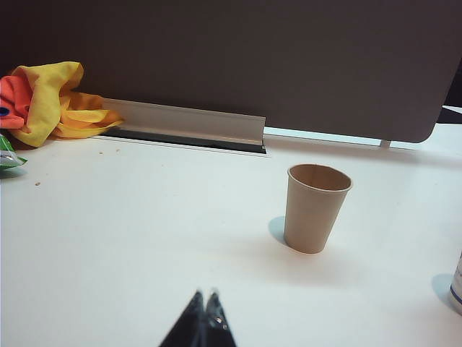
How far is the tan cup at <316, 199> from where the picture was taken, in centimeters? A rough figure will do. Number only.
36
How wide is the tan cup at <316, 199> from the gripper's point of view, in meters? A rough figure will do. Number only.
0.06
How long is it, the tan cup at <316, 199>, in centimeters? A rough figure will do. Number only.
11
